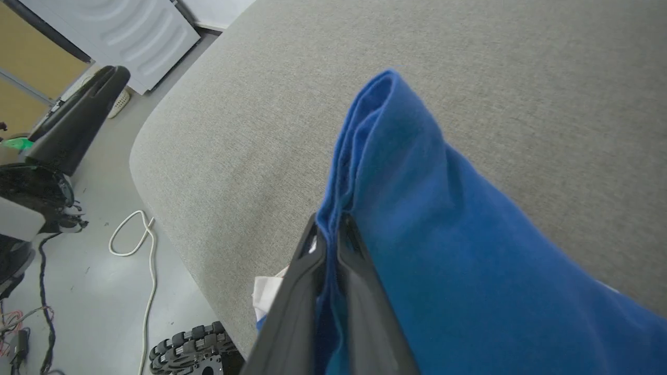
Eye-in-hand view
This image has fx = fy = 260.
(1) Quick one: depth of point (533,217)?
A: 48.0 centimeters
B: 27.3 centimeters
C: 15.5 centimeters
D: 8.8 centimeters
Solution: C
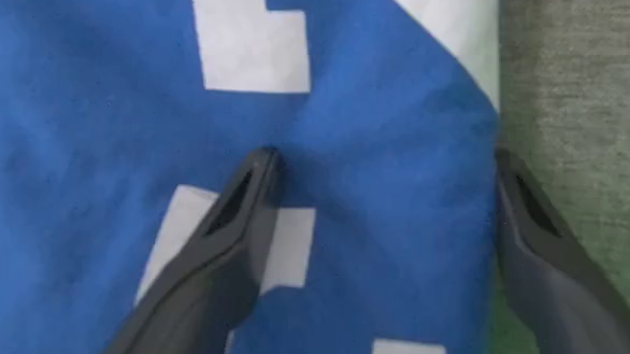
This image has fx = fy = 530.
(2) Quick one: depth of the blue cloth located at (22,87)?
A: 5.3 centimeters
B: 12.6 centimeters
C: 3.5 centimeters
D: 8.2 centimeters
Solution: B
